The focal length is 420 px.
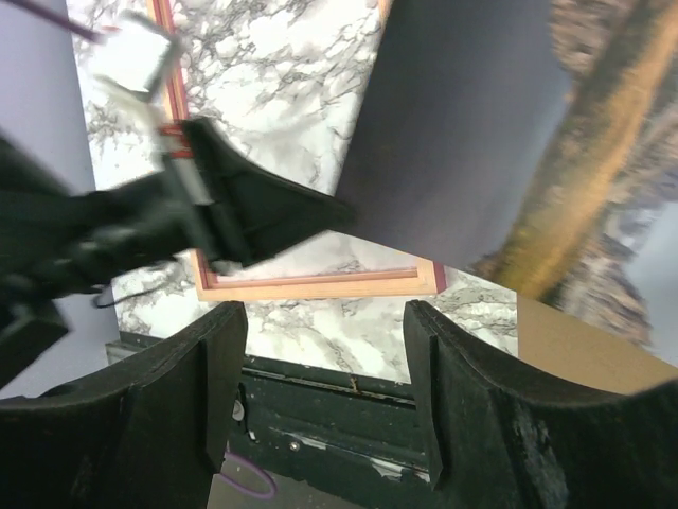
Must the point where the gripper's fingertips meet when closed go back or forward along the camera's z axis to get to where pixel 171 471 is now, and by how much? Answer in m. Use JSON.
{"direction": "back", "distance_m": 0.064}

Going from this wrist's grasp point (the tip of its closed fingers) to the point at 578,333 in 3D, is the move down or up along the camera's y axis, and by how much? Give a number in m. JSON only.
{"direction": "down", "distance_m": 0.035}

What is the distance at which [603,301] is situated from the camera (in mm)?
282

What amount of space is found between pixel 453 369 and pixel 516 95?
245 millimetres

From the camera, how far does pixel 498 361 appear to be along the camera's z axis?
9.0 cm

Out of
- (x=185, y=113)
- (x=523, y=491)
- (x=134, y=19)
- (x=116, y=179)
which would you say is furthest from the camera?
(x=116, y=179)

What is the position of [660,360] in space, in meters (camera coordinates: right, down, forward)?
(0.208, 0.067, 0.268)

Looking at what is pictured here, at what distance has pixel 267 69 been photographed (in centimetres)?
43.9

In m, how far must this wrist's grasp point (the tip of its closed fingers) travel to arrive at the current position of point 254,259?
0.138

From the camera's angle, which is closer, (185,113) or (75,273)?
(75,273)

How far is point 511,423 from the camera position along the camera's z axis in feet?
0.199

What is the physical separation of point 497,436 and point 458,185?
0.802 ft

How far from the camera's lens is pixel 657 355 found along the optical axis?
0.882 feet

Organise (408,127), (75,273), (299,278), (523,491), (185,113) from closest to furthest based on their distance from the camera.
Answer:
(523,491) → (75,273) → (408,127) → (299,278) → (185,113)

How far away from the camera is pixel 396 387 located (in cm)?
40.5

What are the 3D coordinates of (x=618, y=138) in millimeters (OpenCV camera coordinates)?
(177, -76, 263)

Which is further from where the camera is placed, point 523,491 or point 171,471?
point 171,471

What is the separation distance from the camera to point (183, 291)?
0.596m

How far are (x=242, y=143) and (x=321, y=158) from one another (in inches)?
4.67

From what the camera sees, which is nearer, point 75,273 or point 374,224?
point 75,273

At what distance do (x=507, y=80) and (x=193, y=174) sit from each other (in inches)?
8.36

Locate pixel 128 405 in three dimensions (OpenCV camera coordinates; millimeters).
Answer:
(-35, 25, 69)

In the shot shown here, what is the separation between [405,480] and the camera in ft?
1.340

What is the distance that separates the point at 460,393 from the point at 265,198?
21.5 cm

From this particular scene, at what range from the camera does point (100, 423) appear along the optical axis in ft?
0.198

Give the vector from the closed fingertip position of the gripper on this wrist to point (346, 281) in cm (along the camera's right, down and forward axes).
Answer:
(1.1, 0.4, 25.0)

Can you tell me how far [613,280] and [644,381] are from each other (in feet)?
0.230
